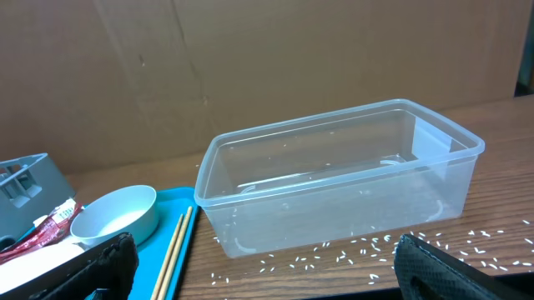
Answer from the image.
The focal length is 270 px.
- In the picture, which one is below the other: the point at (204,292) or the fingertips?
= the point at (204,292)
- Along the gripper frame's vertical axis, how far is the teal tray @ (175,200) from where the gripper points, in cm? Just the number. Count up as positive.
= -21.0
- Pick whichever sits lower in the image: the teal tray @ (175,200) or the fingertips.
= the fingertips
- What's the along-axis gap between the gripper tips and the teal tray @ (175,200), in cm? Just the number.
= 32.4
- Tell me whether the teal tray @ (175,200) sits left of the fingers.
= yes
